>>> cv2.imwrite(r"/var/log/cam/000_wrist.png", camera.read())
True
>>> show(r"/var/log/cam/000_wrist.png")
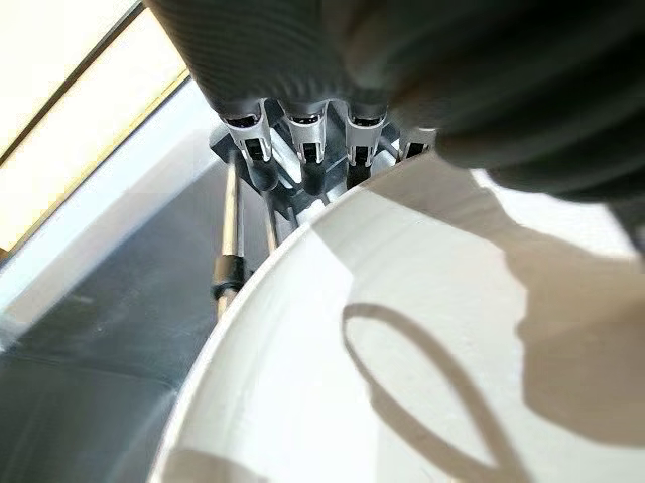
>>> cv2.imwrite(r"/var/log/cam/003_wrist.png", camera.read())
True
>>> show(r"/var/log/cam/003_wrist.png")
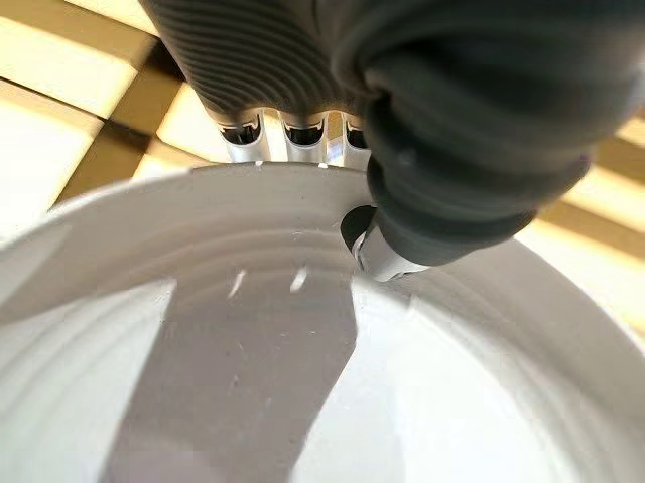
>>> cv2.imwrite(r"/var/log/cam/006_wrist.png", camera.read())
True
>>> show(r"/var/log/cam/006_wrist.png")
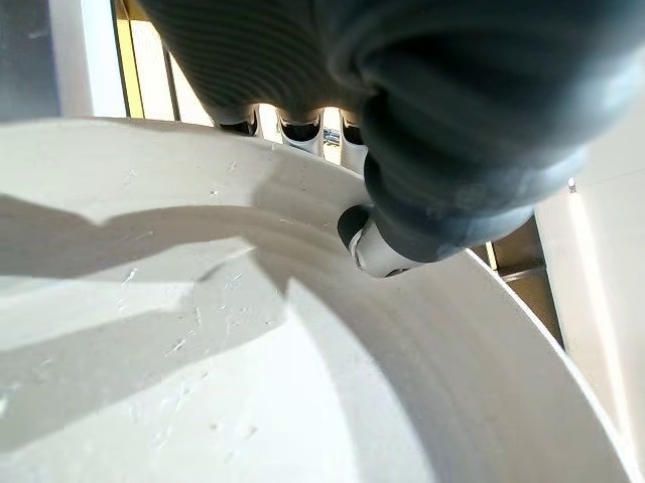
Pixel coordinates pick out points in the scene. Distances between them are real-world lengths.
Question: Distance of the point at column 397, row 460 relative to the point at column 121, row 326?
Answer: Roughly 10.4 centimetres

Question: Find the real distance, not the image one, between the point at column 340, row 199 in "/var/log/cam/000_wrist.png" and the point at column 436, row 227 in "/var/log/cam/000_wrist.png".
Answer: Roughly 3.4 centimetres

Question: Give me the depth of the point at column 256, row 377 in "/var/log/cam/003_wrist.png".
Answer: Roughly 13.2 centimetres

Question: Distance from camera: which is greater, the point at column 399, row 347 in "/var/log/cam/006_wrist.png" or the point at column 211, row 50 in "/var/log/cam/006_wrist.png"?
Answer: The point at column 399, row 347 in "/var/log/cam/006_wrist.png"

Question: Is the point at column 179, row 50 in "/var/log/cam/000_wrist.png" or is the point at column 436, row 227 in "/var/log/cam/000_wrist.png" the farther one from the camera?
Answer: The point at column 436, row 227 in "/var/log/cam/000_wrist.png"

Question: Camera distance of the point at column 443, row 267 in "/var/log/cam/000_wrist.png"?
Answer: Roughly 10.1 centimetres

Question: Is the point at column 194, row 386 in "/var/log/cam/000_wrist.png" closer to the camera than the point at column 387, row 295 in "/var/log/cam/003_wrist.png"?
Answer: Yep

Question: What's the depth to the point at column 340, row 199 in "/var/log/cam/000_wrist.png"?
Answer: Roughly 9.5 centimetres

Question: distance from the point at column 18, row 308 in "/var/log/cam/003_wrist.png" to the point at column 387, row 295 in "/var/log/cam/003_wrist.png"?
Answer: Roughly 13.8 centimetres

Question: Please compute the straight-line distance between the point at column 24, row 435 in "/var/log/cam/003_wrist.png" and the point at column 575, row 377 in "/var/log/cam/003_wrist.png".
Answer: Roughly 20.5 centimetres

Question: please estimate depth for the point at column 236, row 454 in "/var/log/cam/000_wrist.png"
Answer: Roughly 7.8 centimetres

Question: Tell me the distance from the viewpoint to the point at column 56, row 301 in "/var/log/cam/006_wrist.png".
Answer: Roughly 11.1 centimetres

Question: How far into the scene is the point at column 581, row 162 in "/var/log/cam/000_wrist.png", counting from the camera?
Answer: Roughly 6.7 centimetres

